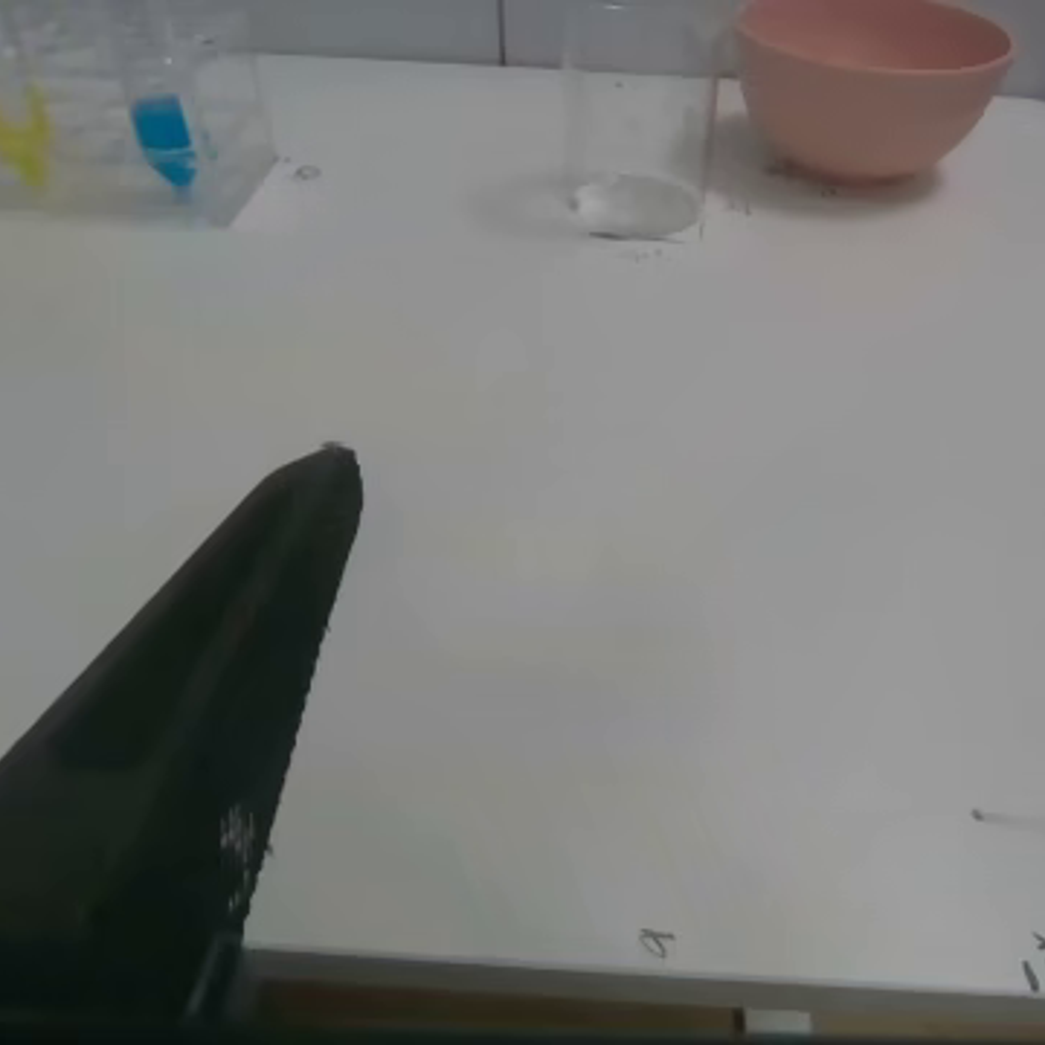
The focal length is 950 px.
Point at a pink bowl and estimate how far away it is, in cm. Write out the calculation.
Position in the image: (872, 74)
Edges: (744, 91), (994, 91)
Span in the image = 994 - 744 = 250 px
Real span ~ 12.4 cm
Depth = focal length * real span / span in the image = 950 * 12.4 / 250 = 47.1 cm
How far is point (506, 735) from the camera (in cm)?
25.3
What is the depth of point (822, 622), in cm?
28.7
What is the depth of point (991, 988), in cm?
20.9
